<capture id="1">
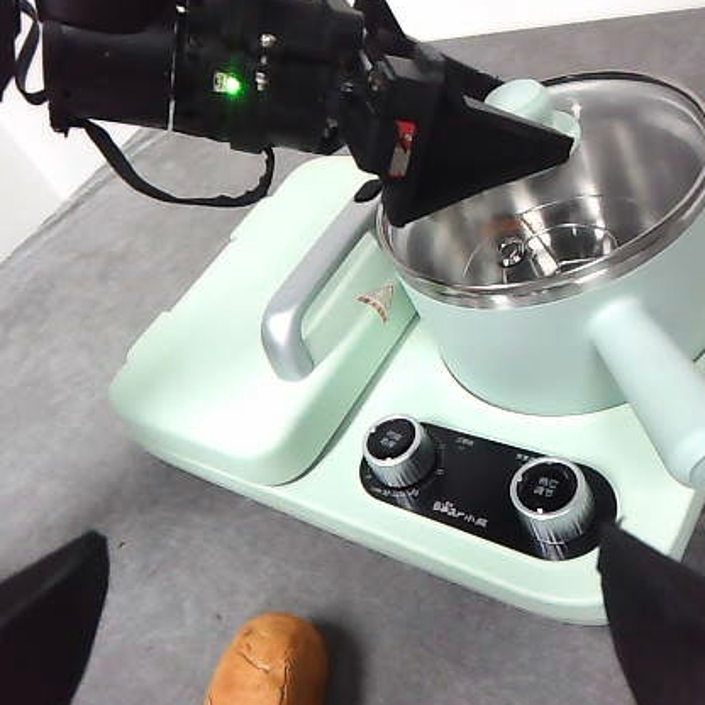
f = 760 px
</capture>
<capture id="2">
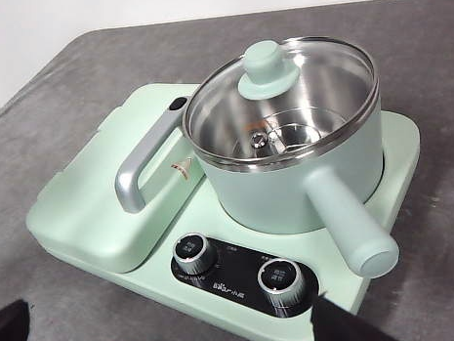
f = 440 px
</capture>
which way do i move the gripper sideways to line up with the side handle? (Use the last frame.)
left
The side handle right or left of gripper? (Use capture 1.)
right
